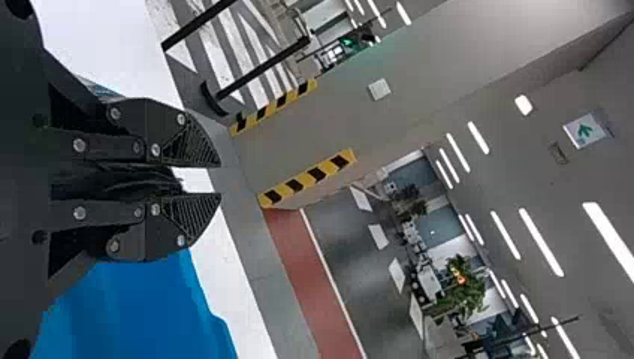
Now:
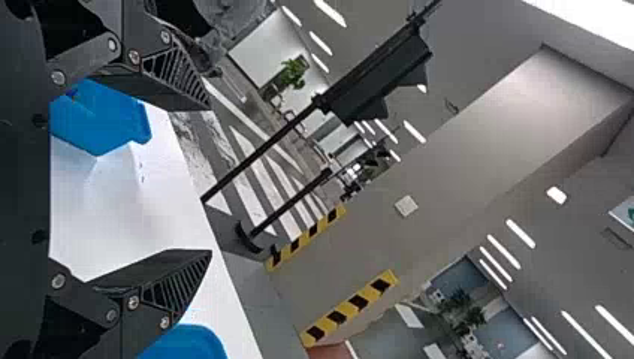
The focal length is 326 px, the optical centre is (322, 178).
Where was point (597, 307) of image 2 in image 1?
[520, 210]
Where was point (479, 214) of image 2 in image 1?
[447, 107]
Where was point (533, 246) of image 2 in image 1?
[486, 151]
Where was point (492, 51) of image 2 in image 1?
out of view
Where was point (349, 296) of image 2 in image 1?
[308, 168]
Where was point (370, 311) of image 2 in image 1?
[326, 185]
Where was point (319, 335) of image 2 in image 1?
[276, 199]
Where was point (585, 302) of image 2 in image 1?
[512, 205]
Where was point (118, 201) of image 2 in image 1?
out of view
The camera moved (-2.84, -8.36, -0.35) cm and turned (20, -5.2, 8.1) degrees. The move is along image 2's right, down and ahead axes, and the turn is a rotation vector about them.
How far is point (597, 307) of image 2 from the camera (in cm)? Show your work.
Match in image 1: (520, 210)
Lens distortion: small
Corrected for the turn = (520, 210) rotated by (-20, 5.2, -8.1) degrees = (595, 303)
Shift in y = 303 - 307 = -4 px, too small to triangulate
Depth by eye ≈ 509.0 cm
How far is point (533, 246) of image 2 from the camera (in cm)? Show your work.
Match in image 1: (486, 151)
Lens distortion: small
Corrected for the turn = (486, 151) rotated by (-20, 5.2, -8.1) degrees = (531, 241)
Shift in y = 241 - 246 = -5 px, too small to triangulate
Depth by eye ≈ 562.6 cm
